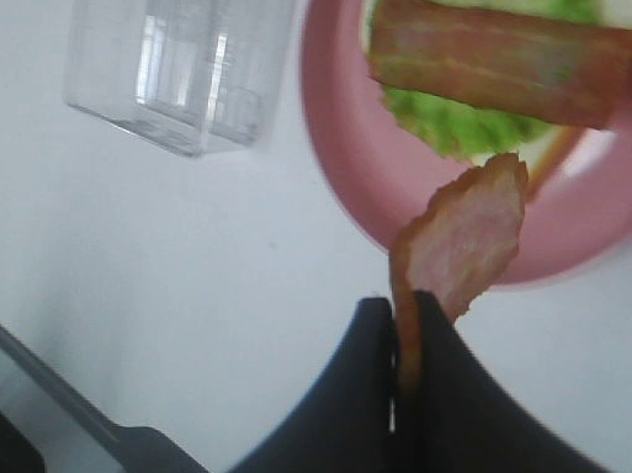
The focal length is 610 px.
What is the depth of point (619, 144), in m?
0.276
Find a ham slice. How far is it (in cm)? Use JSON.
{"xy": [553, 72], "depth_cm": 26.3}
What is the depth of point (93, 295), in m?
0.491
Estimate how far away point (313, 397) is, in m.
0.083
